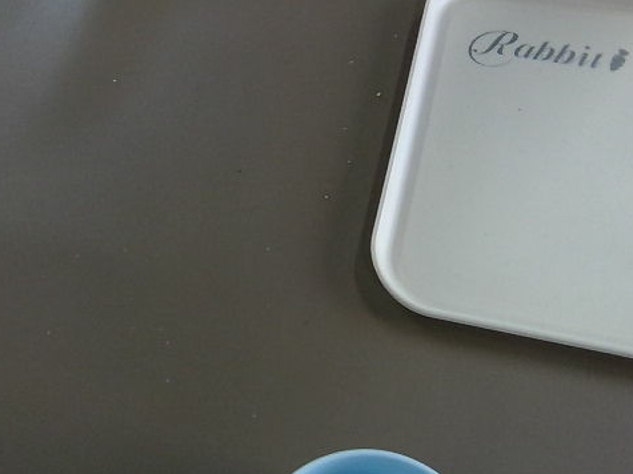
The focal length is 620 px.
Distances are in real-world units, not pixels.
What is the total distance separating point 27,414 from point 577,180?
0.294m

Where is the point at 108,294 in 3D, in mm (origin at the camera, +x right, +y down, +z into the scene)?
(-104, 29, 307)

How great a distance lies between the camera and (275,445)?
0.889ft

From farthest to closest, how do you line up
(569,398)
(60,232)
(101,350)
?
(60,232) > (101,350) > (569,398)

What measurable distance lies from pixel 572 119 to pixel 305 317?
180mm

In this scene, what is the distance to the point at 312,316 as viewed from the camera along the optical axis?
29.7 cm

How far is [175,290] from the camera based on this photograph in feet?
1.003

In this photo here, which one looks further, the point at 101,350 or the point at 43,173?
the point at 43,173

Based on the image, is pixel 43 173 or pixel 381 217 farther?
pixel 43 173

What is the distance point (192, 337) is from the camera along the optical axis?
0.967 ft

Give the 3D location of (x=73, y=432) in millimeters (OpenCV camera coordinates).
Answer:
(-111, 90, 278)

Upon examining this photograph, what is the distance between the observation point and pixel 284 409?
0.911 feet

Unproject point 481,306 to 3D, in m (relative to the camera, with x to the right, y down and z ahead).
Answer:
(0.078, 0.033, 0.293)

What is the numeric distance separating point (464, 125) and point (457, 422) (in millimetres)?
158

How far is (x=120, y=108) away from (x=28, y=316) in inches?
5.09

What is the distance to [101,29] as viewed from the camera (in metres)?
0.384

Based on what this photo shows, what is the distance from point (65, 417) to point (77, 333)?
0.040 meters

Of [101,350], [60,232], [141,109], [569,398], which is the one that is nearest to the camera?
[569,398]

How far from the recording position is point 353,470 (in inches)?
7.65

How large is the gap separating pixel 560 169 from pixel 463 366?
119 mm

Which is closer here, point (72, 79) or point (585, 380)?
point (585, 380)

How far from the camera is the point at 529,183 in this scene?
32.1 cm

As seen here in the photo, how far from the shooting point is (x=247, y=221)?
1.053 ft
